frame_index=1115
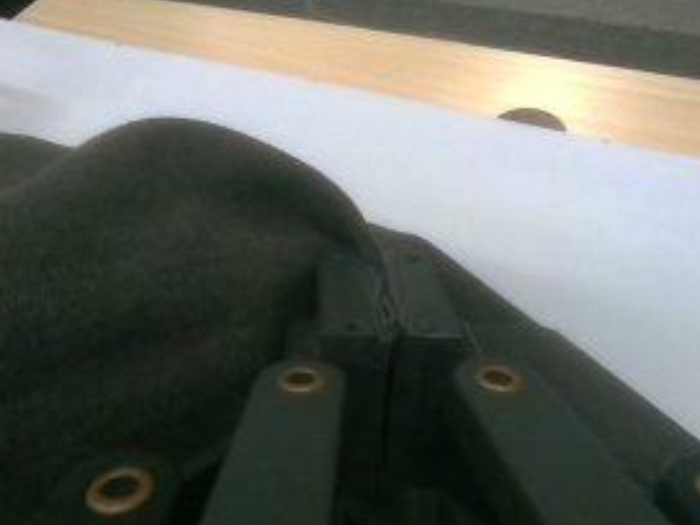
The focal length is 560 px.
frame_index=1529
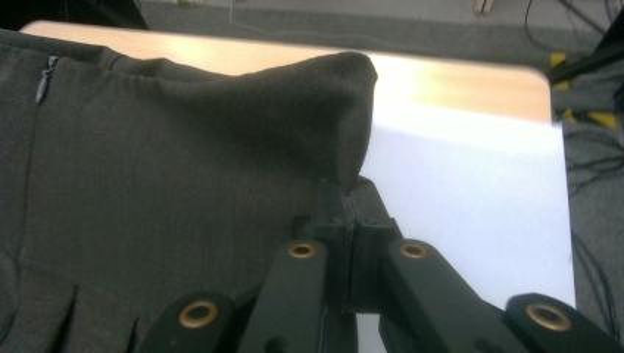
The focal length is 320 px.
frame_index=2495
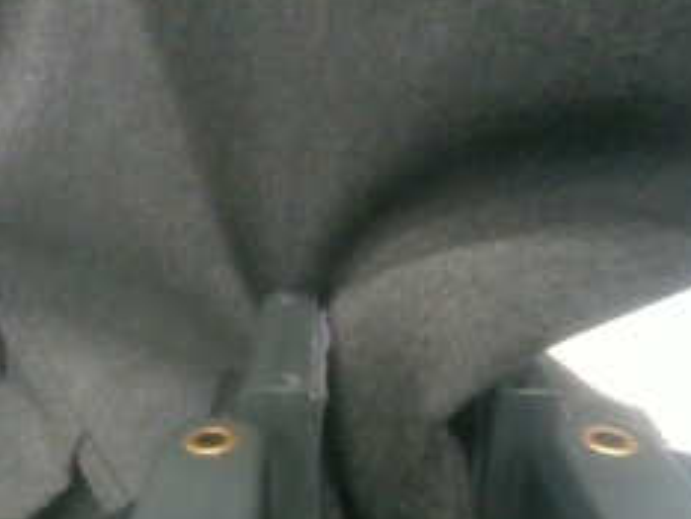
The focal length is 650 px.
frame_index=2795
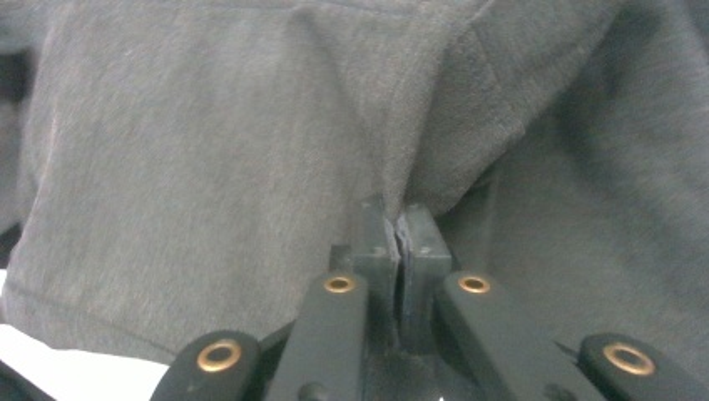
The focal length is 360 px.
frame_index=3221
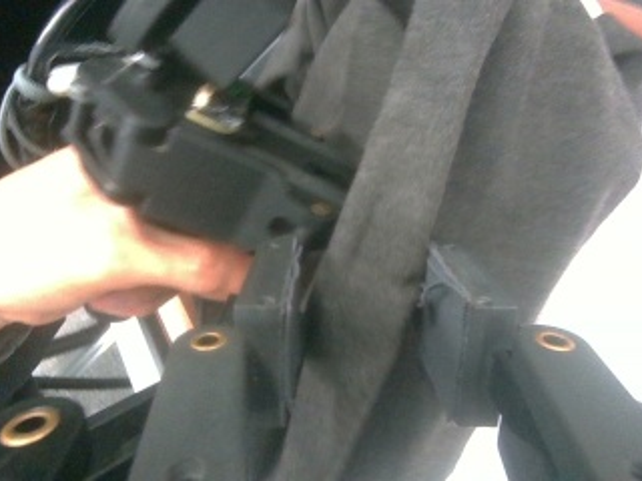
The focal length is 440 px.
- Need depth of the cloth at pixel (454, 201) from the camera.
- About 4.4 in.
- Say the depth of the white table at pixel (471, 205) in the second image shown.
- About 10.6 in.
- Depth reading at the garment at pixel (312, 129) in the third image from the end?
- About 3.4 in.
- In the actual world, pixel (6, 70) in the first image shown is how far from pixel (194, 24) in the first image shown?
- About 6.9 in.
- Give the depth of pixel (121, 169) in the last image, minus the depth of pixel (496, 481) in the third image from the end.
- 1.6 in.
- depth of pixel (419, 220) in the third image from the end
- About 3.4 in.
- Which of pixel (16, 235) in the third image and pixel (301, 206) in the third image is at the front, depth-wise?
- Pixel (301, 206) in the third image.
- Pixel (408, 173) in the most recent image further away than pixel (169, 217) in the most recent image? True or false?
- False.
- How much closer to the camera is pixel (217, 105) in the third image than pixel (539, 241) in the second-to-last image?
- 2.1 in.
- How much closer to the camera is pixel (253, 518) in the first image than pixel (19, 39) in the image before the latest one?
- 6.5 in.
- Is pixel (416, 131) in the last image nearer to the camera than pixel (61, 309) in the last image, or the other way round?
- Pixel (416, 131) in the last image.
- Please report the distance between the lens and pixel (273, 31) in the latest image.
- About 4.7 in.
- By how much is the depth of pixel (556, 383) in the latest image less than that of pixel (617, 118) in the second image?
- 39.8 in.
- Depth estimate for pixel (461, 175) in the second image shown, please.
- About 11.1 in.
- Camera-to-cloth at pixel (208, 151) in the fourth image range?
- About 5.8 in.
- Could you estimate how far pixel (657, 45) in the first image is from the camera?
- About 55.7 in.
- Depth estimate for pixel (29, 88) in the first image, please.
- About 18.2 in.
